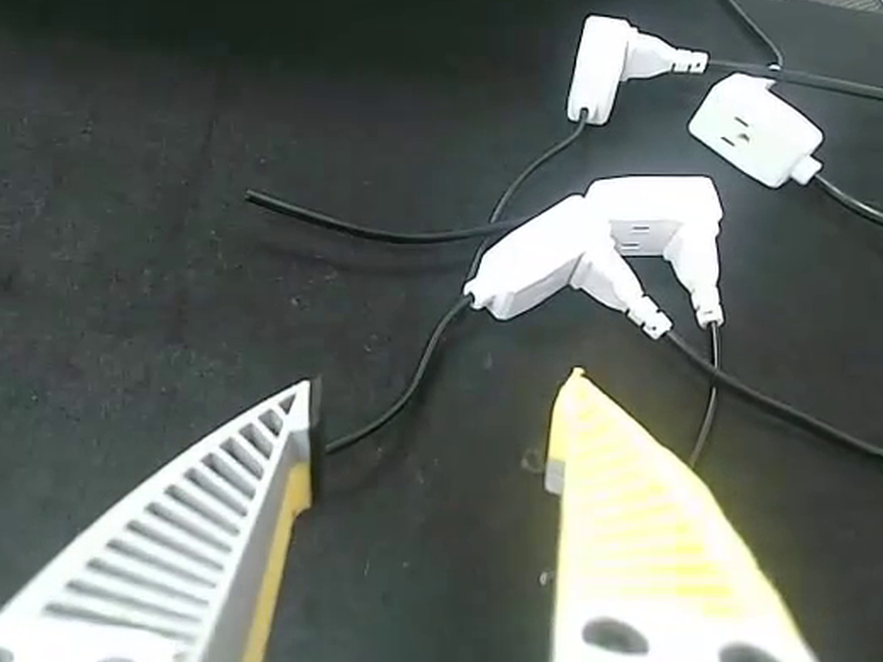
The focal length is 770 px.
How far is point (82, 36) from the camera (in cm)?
35.2
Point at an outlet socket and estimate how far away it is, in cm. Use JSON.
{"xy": [751, 127], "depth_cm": 33.5}
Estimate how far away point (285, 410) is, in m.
0.117
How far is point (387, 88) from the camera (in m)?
0.353
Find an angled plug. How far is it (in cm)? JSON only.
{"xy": [602, 55], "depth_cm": 34.3}
